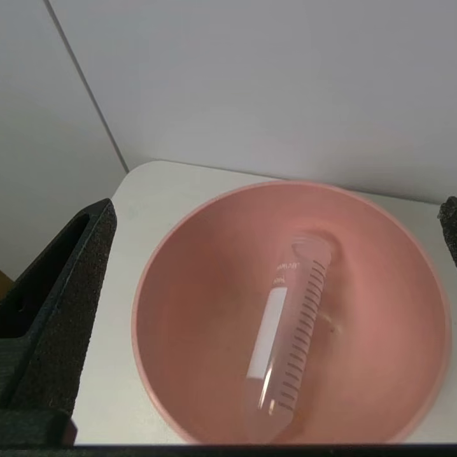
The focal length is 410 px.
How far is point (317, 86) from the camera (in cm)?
26.2
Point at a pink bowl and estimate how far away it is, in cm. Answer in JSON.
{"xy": [382, 333], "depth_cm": 23.1}
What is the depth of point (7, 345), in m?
0.070
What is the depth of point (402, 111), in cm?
25.9
